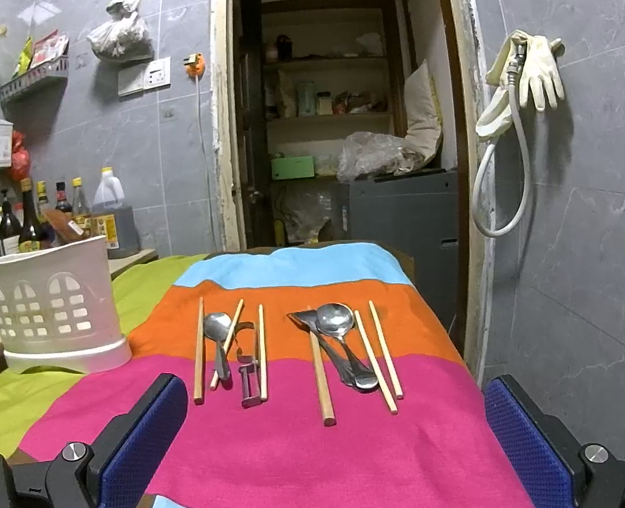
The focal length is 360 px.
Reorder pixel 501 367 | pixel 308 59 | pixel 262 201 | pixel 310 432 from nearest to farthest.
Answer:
pixel 310 432 < pixel 501 367 < pixel 262 201 < pixel 308 59

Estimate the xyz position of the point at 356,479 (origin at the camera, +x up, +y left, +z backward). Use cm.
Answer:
(-12.1, -2.2, -16.2)

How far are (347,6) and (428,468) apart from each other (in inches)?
95.83

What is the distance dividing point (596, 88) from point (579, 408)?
0.727 meters

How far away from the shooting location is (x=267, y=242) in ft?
5.866

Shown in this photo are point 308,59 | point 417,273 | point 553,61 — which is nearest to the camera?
point 553,61

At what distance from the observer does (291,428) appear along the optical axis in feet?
0.696

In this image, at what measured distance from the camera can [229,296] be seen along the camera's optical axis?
0.484 meters

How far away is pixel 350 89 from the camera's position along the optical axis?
6.836ft

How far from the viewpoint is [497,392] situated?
93mm

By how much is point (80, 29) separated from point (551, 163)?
1457 millimetres

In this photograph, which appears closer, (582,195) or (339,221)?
(582,195)

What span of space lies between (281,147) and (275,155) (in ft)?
0.227

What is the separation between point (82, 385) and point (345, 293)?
32.8cm

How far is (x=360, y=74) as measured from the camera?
205.8 centimetres

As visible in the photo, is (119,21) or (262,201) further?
(262,201)

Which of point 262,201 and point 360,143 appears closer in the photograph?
point 360,143

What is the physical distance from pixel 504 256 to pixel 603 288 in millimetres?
390

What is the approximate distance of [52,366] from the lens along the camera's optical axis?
0.934ft

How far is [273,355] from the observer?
321 millimetres

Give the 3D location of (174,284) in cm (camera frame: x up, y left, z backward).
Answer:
(-4.5, 21.7, -52.7)

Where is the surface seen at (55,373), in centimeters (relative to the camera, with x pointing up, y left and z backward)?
(-11.9, 27.1, -28.3)

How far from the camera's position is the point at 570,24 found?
1.676 feet
